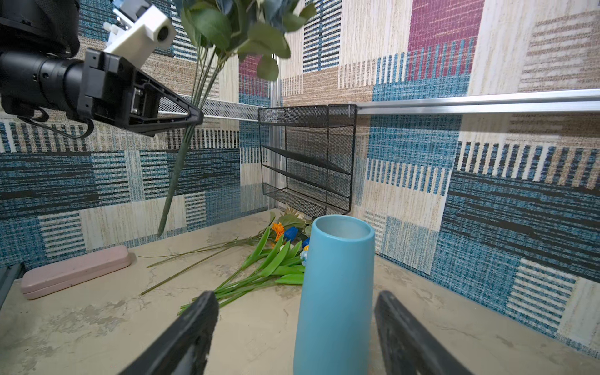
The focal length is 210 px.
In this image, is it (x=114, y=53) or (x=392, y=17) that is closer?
(x=114, y=53)

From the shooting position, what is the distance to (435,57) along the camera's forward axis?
0.470 metres

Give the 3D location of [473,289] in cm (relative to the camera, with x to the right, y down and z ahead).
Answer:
(40.2, 22.3, 47.9)

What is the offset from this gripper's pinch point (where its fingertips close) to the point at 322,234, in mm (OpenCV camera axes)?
(28, -1, 130)

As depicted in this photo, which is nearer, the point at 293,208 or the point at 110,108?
the point at 110,108

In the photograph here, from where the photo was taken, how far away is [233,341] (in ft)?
1.121

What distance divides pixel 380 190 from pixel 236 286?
0.452 m

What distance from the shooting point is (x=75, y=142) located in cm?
52.9

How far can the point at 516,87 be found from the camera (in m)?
0.390

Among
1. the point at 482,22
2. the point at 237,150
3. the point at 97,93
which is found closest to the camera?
the point at 97,93

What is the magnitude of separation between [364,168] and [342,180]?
87 millimetres

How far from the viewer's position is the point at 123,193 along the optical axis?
2.012 feet

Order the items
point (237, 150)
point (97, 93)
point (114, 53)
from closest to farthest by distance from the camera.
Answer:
point (97, 93) → point (114, 53) → point (237, 150)

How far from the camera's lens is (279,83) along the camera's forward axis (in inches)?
33.77

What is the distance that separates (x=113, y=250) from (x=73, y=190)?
18.6 cm

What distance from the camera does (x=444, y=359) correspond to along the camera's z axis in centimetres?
6.0

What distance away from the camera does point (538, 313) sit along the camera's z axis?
0.408m

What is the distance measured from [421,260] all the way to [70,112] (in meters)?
0.714

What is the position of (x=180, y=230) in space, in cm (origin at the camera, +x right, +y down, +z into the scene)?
(-40.8, 15.0, 73.9)

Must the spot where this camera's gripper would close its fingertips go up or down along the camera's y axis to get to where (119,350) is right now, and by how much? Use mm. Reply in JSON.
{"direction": "down", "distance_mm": 186}

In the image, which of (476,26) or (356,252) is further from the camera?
(476,26)

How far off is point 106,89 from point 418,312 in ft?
1.906

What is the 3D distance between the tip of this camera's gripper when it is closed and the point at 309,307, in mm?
170

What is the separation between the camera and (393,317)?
0.079 meters

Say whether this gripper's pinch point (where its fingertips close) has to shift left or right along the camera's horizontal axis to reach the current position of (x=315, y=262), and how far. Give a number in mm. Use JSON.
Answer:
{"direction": "right", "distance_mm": 22}

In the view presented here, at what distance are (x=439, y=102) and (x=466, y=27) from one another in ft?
0.472

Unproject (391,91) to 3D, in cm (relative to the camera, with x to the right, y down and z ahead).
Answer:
(24.7, -22.9, 55.2)
